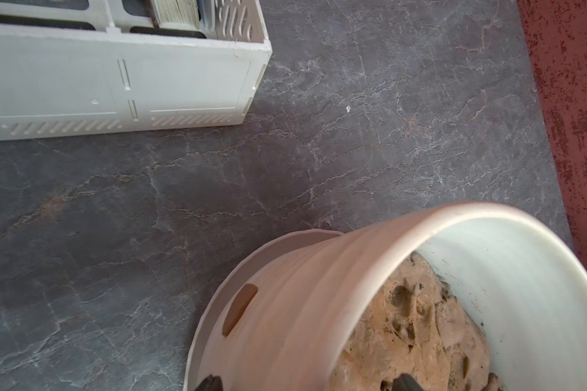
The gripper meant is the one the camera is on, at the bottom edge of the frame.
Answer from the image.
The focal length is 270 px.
Move the end effector until it points at the file organiser at [50, 88] — how far in each direction, sideways and vertical?
A) left by 5.4 inches and down by 3.5 inches
B) right by 5.4 inches and up by 3.5 inches
C) right by 5.4 inches and down by 3.5 inches
D) left by 5.4 inches and up by 3.5 inches
D
Does the dried mud at [423, 341] sit on the left-hand side of the gripper in this picture?
A) Yes
B) No
B
